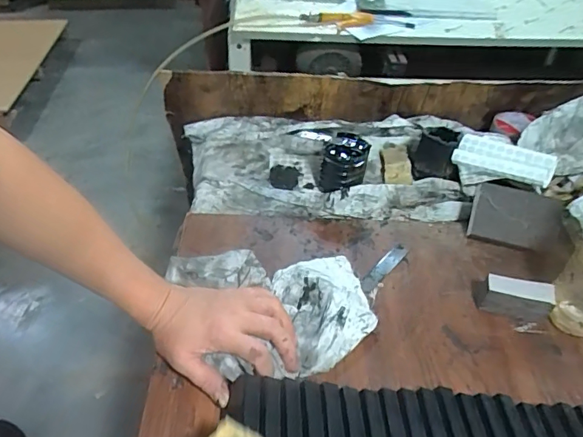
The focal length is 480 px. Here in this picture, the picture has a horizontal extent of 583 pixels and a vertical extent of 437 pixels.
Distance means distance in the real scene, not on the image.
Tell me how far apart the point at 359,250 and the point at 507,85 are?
1.215ft

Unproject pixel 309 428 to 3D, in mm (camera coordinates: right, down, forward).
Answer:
(15, 177, 401)

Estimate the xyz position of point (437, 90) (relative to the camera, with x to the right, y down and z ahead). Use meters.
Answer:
(0.229, -0.201, 0.756)

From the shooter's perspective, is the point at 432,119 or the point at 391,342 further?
the point at 432,119

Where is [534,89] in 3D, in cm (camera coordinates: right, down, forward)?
(37.1, -19.7, 74.0)

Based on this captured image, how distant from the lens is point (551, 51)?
1.065 m

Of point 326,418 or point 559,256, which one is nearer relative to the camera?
point 326,418

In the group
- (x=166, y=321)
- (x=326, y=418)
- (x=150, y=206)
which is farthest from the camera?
(x=150, y=206)

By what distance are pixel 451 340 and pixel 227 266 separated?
25.8 centimetres

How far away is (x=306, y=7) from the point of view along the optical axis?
1129mm

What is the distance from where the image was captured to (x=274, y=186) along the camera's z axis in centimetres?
70.0

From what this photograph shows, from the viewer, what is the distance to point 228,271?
1.800ft

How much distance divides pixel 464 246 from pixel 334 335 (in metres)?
0.229

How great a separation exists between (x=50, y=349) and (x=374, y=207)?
133.7 cm

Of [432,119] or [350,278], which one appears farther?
[432,119]

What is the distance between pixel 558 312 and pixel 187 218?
1.481 ft

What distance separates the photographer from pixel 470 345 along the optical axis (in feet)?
1.659

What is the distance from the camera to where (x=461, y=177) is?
27.06 inches

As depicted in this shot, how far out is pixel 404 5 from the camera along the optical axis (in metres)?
1.096

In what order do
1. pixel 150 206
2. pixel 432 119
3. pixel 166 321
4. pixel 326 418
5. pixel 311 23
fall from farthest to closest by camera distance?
pixel 150 206 > pixel 311 23 > pixel 432 119 > pixel 166 321 > pixel 326 418

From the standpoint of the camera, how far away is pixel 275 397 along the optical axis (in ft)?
1.375

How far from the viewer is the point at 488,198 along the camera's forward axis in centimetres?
58.8

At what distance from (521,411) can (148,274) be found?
0.358 meters
